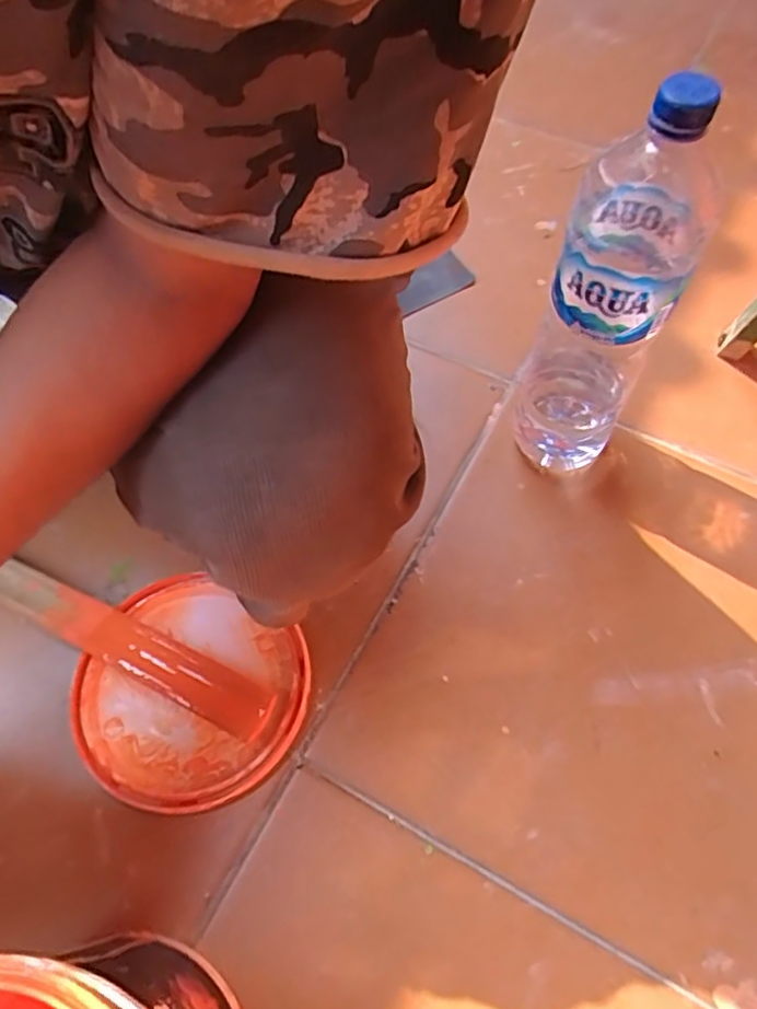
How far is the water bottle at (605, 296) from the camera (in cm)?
47.4
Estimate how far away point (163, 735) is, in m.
0.471
